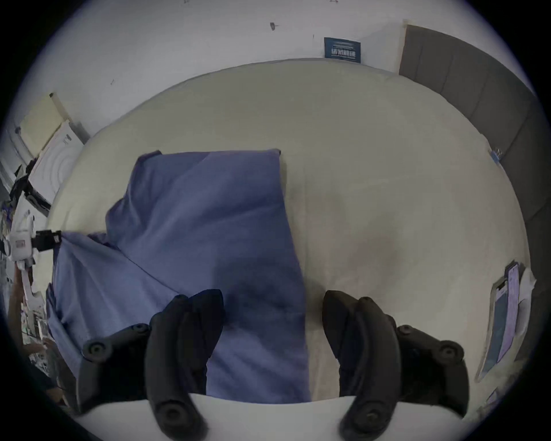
measured distance the spot at pixel [249, 126] to the spot at pixel [190, 128] (mm):
112
the spot at pixel [162, 264] distance to camera (mm):
127
depth to the spot at pixel [389, 152] (mm):
154
farthest of the spot at pixel [395, 232] and the spot at pixel [249, 126]:
spot at pixel [249, 126]
